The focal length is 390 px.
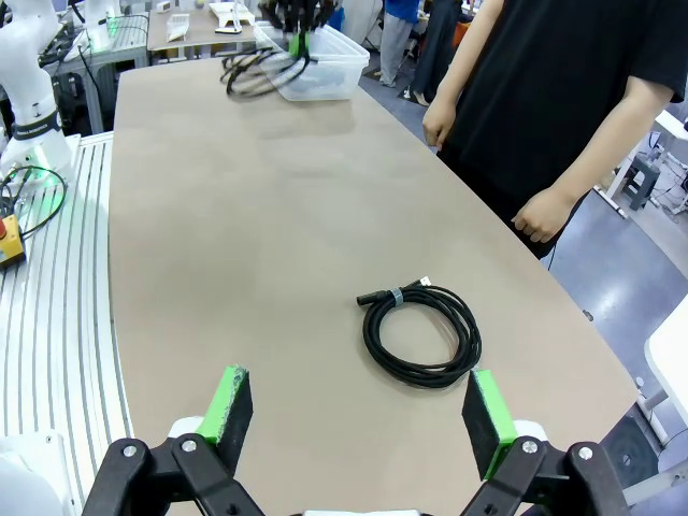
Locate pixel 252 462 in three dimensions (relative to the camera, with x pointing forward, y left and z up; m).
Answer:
(0.313, 0.085, -0.177)

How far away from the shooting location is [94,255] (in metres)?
0.611

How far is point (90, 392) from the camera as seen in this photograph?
44.8cm

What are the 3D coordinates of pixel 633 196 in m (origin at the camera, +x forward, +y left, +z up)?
(2.450, -2.275, 0.562)

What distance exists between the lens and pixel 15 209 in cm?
64.2

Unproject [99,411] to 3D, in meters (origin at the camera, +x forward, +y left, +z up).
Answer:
(0.434, 0.341, -0.199)

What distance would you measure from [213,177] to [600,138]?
2.315 feet

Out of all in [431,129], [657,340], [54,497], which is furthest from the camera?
[431,129]

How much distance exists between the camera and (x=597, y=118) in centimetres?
61.5

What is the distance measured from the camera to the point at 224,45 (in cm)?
168.5

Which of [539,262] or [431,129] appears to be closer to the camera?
[539,262]

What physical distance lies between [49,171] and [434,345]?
905mm

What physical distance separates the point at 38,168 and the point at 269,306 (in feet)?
2.430

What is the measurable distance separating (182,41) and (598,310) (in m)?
2.543

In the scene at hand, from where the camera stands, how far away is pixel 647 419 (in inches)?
50.41

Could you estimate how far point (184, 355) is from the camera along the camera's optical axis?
373 millimetres

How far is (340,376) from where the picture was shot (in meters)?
0.390

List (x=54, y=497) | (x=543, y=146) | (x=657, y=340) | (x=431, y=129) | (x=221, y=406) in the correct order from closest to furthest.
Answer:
(x=221, y=406) → (x=54, y=497) → (x=657, y=340) → (x=543, y=146) → (x=431, y=129)

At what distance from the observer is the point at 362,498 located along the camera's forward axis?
0.307 metres

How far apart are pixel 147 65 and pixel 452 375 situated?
198.9cm

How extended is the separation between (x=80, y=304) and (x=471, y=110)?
890 mm

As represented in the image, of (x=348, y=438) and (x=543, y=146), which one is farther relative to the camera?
(x=543, y=146)

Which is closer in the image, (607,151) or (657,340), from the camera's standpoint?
(657,340)
